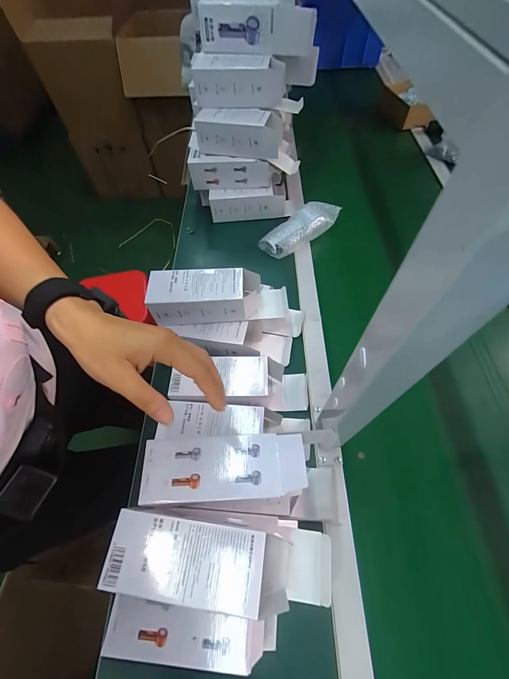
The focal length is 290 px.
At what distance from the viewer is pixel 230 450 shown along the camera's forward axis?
352 millimetres

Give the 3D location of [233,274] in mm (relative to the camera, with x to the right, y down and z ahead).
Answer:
(-36, -111, 495)

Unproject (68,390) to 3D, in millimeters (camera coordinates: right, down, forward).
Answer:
(-352, 96, 544)

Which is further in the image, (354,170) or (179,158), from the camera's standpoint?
(179,158)

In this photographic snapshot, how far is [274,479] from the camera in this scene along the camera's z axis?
0.333 metres

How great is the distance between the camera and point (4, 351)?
21.7cm

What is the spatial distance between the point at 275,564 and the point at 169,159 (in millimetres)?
1857

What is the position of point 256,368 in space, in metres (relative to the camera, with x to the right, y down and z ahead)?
(0.004, 0.050, 0.488)

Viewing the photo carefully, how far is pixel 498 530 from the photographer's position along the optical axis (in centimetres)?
47.6

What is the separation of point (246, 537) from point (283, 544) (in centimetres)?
7.6

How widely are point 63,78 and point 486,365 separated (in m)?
2.069

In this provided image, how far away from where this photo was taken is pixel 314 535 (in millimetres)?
355

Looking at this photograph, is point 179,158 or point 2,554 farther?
point 179,158

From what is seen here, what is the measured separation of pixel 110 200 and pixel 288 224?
2.130 meters

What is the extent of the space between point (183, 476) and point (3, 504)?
0.207m

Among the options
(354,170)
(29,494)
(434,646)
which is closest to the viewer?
(29,494)

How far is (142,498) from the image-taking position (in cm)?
32.8

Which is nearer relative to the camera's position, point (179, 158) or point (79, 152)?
point (179, 158)

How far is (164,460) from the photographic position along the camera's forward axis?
34.7 cm

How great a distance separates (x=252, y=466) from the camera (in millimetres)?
342

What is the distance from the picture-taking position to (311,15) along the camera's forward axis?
55.0cm

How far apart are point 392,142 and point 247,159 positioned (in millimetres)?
669

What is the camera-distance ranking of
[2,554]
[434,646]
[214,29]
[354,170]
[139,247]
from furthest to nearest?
[139,247] → [354,170] → [214,29] → [2,554] → [434,646]
